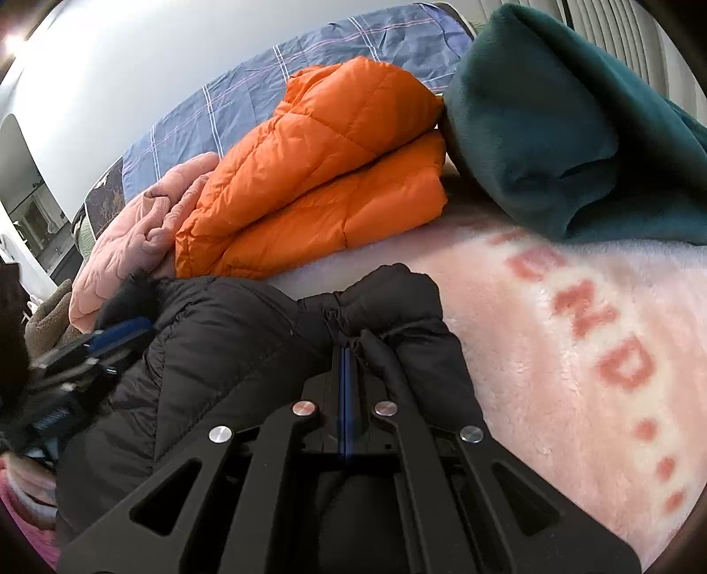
Depth of the pink fleece blanket at (553,335) from the viewer?
A) 94 millimeters
B) 152 millimeters
Answer:
A
Depth of the point at (472,393) from the viewer?
A) 89 millimeters
B) 26 millimeters
C) 165 millimeters
D) 48 millimeters
Answer:
A
Depth of the point at (390,119) from the viewer?
A) 159 millimeters
B) 289 millimeters
Answer:
A
Depth of the point at (142,127) from the viewer?
A) 423 millimeters
B) 839 millimeters
Answer:
B
Depth of the point at (273,261) from the viewer?
A) 293 millimeters
B) 185 millimeters
Answer:
B
Depth of the point at (467,212) from the viewer?
A) 370 millimeters
B) 170 millimeters
C) 251 millimeters
D) 116 millimeters
Answer:
B
